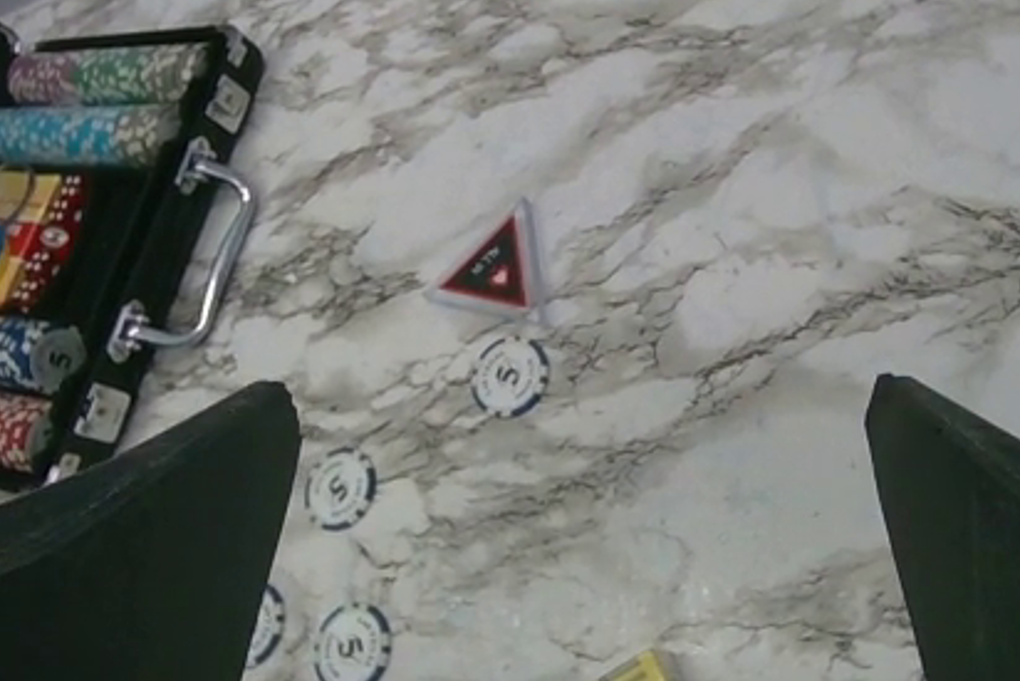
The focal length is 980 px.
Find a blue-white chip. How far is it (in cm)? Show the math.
Pixel: (511, 367)
Edges: (510, 338), (510, 417)
Apparent size = 417 - 338 = 79 px
Actual size: about 3.8 cm
Distance = focal length * actual size / apparent size = 980 * 3.8 / 79 = 47.1 cm
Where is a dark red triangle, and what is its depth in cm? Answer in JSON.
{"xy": [491, 276], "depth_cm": 48.0}
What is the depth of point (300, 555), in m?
0.47
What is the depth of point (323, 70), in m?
0.60
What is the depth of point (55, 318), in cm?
58.0
